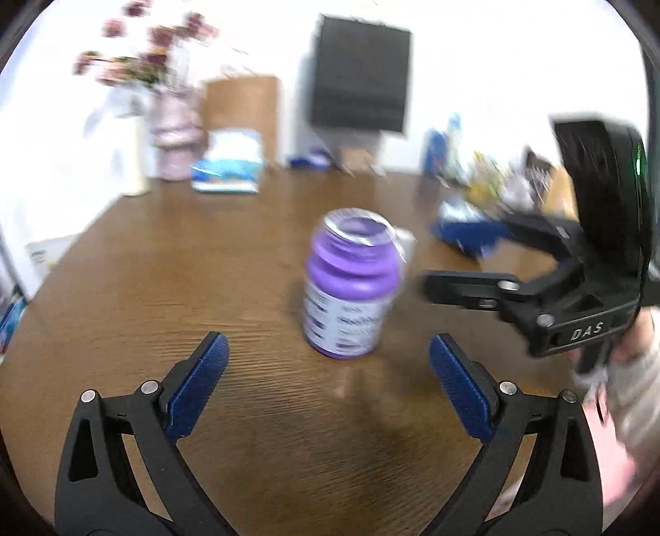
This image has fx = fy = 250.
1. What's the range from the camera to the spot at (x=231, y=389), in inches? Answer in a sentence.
The spot at (x=231, y=389) has a depth from the camera of 6.2 inches.
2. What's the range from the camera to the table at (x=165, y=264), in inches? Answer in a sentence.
The table at (x=165, y=264) has a depth from the camera of 10.4 inches.
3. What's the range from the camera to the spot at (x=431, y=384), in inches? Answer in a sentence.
The spot at (x=431, y=384) has a depth from the camera of 6.9 inches.
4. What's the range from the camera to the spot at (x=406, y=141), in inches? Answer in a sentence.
The spot at (x=406, y=141) has a depth from the camera of 29.6 inches.
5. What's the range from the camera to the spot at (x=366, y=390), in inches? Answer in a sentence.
The spot at (x=366, y=390) has a depth from the camera of 6.7 inches.
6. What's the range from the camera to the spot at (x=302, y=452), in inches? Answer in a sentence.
The spot at (x=302, y=452) has a depth from the camera of 5.0 inches.
